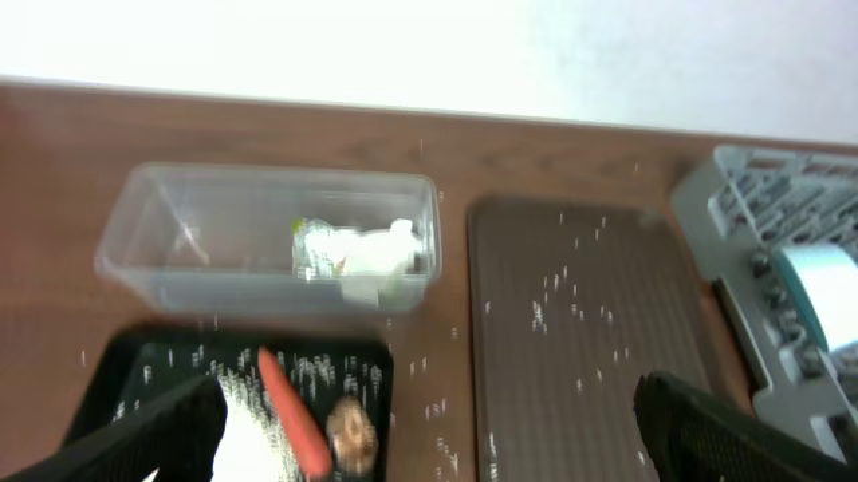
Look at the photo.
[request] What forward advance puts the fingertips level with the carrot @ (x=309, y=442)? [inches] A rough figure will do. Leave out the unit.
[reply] 8
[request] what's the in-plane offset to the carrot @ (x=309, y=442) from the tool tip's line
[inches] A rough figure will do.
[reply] left: 4, then down: 10
